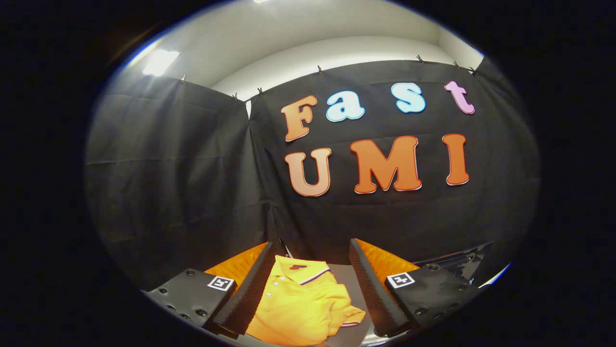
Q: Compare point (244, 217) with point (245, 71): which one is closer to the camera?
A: point (244, 217)
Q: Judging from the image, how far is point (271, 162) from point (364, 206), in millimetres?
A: 729 millimeters
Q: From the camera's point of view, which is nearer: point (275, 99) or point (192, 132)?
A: point (192, 132)
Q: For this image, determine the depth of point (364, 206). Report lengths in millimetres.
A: 844 millimeters
